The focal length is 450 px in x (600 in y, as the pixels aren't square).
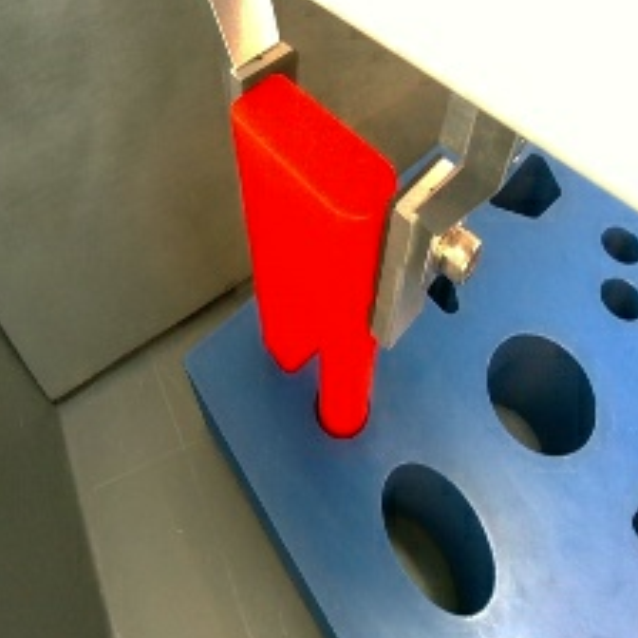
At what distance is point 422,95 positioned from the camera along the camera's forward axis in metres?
0.307

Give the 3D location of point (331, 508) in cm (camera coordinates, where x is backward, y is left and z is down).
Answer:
(-17.1, -0.5, 5.5)

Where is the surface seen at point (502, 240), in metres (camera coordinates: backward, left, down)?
(-0.236, -0.095, -0.030)

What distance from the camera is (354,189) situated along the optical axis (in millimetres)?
115

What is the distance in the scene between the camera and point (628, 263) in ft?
0.796

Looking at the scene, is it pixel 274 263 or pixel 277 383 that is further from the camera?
pixel 277 383

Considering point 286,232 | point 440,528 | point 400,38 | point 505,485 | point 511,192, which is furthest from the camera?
point 511,192

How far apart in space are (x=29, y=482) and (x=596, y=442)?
24.0 centimetres

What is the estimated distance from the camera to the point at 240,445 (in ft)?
0.580

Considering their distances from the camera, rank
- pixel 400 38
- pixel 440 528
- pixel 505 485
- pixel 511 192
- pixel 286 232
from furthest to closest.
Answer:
pixel 511 192 > pixel 440 528 > pixel 505 485 > pixel 286 232 > pixel 400 38

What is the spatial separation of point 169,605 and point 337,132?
16.8cm

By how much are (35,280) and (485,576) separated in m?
0.235

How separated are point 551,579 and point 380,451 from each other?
0.068m

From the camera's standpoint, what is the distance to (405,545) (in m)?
0.200

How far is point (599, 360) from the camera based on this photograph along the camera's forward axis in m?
0.197

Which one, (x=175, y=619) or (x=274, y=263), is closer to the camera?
(x=274, y=263)

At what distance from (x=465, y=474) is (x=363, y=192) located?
0.106m

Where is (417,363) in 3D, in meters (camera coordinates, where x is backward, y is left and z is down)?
(-0.197, -0.043, 0.015)

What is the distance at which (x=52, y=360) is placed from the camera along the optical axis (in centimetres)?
23.0

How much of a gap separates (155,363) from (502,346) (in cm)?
18.3

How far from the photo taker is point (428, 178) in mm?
115

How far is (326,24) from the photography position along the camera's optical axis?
275 mm

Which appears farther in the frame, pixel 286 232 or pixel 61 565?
pixel 61 565
